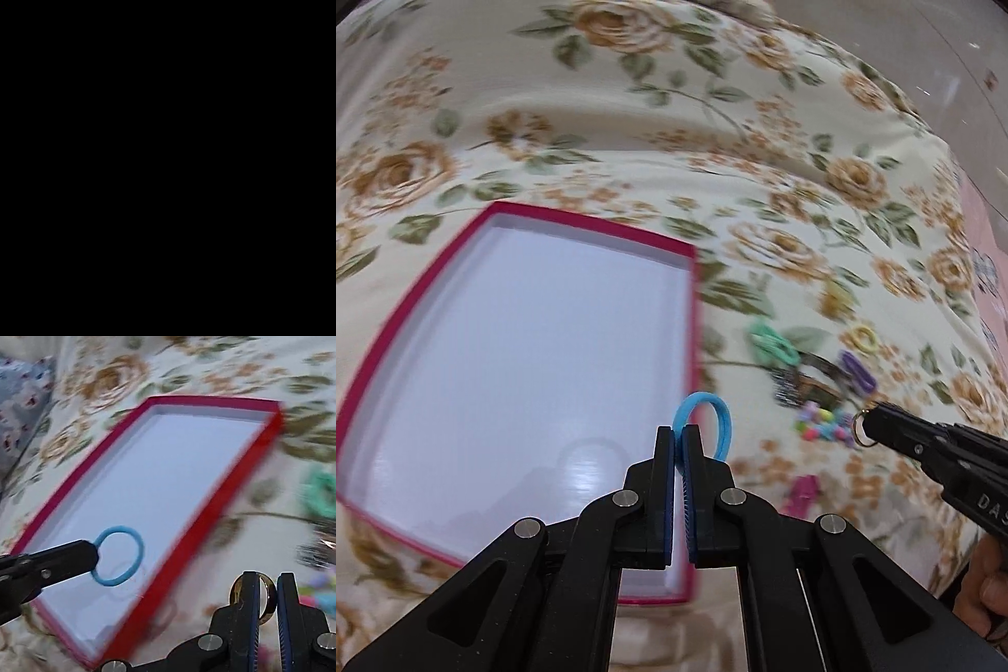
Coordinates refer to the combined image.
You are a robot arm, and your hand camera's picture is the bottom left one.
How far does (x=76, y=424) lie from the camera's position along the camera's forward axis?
2.081 ft

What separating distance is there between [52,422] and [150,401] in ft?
1.26

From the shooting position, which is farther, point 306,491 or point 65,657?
point 65,657

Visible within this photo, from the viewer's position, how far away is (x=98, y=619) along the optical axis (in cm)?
25.4

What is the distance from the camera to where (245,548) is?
0.726 feet

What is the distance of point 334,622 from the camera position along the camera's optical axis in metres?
0.15

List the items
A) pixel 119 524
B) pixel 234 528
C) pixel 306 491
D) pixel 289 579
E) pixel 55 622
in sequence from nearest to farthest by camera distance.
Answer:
pixel 289 579
pixel 306 491
pixel 234 528
pixel 55 622
pixel 119 524

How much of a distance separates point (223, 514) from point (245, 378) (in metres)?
0.23

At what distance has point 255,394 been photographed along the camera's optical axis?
0.35 metres

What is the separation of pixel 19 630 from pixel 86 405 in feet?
1.55

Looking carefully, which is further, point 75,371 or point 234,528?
point 75,371

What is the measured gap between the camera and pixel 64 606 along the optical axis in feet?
0.94

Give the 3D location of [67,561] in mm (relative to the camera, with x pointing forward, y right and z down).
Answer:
(179, -62, 34)

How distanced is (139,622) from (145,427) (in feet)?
0.93

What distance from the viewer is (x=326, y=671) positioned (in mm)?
65

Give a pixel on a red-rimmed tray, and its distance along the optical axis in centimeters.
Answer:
[230,482], 25.2 centimeters

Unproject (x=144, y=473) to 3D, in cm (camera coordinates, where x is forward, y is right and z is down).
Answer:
(35.3, -2.7, -3.4)

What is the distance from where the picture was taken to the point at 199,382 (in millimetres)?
453
